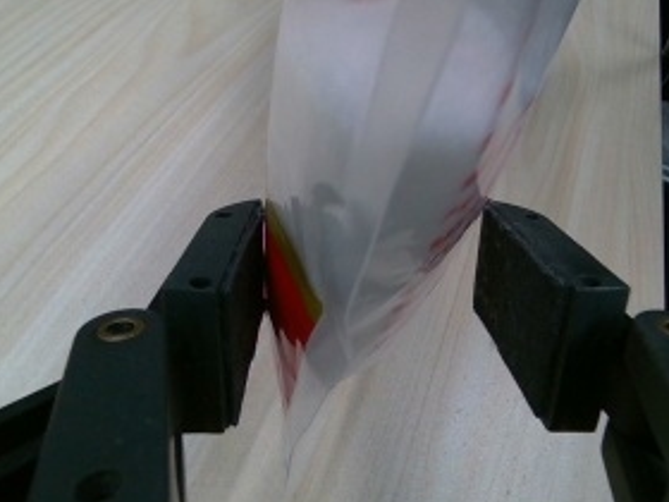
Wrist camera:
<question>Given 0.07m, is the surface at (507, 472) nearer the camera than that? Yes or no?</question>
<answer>no</answer>
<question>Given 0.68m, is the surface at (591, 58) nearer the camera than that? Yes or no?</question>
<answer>yes</answer>
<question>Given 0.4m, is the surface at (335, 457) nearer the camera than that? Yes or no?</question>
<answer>yes</answer>
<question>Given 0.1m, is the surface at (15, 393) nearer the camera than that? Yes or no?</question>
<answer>no</answer>
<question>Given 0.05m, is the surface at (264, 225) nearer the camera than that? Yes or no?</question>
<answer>no</answer>
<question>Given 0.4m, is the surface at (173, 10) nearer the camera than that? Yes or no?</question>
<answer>yes</answer>
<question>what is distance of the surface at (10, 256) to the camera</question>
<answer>0.183m</answer>
